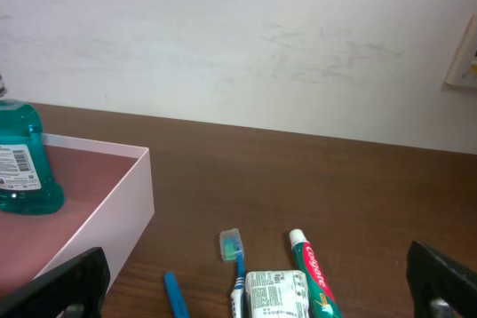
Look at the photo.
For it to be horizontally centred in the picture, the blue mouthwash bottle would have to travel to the right.
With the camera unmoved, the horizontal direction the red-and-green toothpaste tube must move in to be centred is left.
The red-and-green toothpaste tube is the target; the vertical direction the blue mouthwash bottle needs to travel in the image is down.
